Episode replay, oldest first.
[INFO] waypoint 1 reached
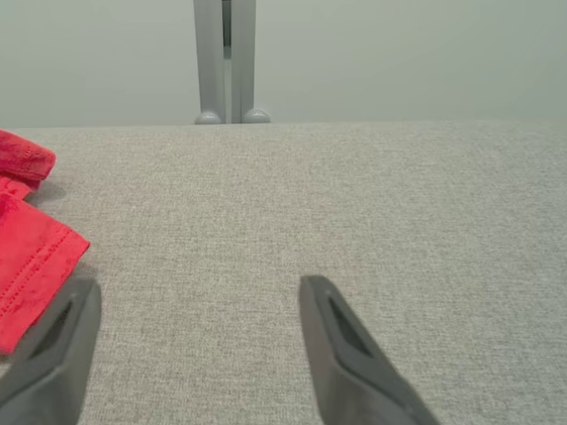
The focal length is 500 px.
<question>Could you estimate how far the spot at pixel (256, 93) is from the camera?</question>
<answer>733 mm</answer>
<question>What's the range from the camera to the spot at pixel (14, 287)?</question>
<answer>204 mm</answer>
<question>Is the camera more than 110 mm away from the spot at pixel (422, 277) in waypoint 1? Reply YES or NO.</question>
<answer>YES</answer>
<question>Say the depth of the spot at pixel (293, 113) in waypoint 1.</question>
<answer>754 mm</answer>
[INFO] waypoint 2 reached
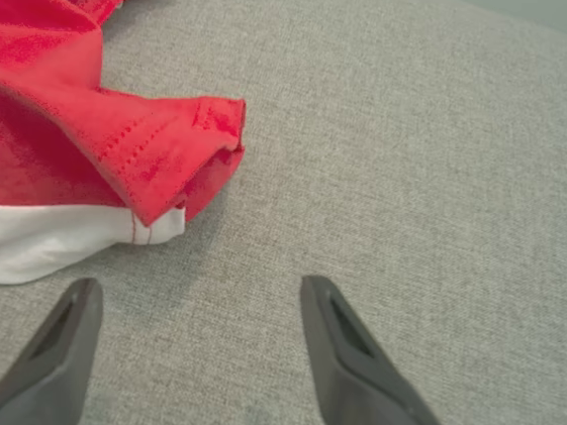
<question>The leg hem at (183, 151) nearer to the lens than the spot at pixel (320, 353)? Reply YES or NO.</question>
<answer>NO</answer>
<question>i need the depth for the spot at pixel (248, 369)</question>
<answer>155 mm</answer>
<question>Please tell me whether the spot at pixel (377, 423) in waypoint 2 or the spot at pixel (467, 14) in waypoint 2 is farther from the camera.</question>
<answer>The spot at pixel (467, 14) in waypoint 2</answer>
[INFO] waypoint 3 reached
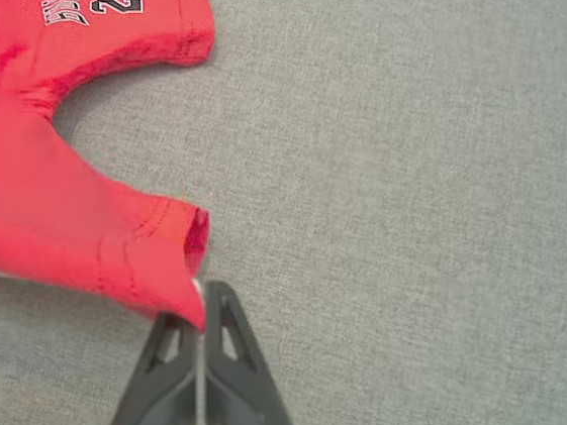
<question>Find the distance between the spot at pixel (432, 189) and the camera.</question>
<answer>274 mm</answer>
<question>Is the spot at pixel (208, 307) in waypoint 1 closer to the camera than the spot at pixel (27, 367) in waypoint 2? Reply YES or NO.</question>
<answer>NO</answer>
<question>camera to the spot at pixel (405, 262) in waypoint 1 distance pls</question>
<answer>273 mm</answer>
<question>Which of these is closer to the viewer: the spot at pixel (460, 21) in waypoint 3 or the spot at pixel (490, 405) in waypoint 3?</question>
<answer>The spot at pixel (490, 405) in waypoint 3</answer>
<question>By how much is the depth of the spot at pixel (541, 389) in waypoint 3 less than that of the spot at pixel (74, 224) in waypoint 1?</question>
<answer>38 mm</answer>
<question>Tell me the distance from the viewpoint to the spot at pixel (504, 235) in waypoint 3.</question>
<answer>268 mm</answer>
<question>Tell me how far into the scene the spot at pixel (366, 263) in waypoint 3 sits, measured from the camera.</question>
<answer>254 mm</answer>
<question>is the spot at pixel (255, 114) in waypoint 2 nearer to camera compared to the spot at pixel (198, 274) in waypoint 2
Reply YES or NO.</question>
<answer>NO</answer>
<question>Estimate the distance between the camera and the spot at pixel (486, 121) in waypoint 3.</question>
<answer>296 mm</answer>
